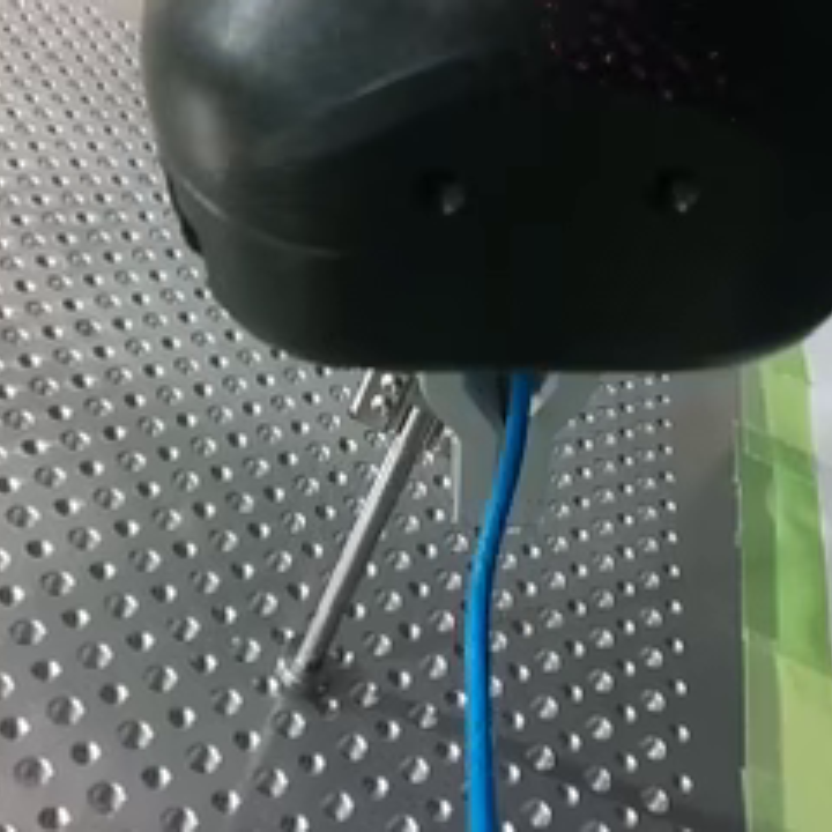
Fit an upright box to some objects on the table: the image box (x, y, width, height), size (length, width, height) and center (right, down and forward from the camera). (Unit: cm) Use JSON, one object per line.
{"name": "metal rod", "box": [281, 406, 159, 284], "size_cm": [1.0, 0.7, 11.2], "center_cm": [-1.8, 4.2, 29.1]}

